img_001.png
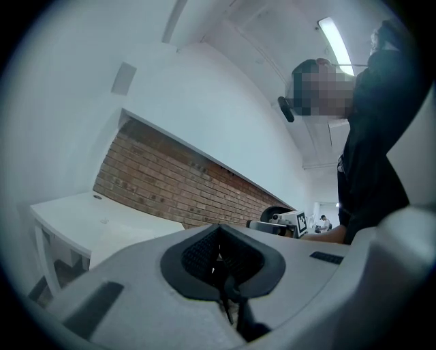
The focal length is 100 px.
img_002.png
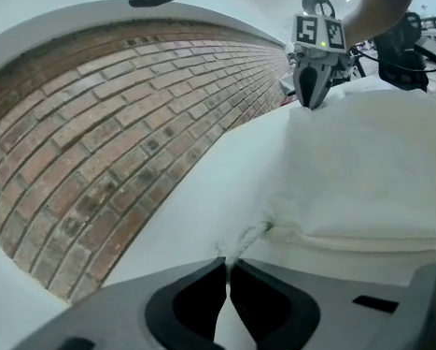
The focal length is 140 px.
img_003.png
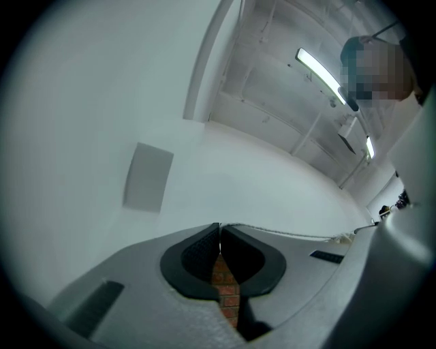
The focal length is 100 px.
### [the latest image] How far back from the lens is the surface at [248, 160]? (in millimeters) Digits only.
963

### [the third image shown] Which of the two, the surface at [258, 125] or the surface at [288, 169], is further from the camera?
surface at [258, 125]

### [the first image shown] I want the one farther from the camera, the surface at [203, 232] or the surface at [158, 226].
surface at [158, 226]

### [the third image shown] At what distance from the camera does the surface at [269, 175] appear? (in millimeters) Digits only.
893

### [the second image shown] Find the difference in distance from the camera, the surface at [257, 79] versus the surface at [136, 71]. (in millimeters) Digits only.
673

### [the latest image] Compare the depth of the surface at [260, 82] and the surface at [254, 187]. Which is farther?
surface at [260, 82]

